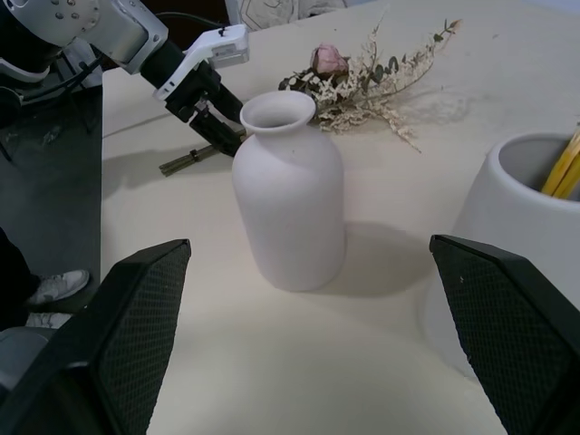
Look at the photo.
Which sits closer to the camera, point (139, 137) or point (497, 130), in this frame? point (497, 130)
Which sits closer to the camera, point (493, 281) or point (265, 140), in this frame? point (493, 281)
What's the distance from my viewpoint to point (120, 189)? roughly 397 mm
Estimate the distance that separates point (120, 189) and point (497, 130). roughly 423 mm
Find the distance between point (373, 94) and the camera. roughly 412 mm
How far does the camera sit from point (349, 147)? roughly 407 mm
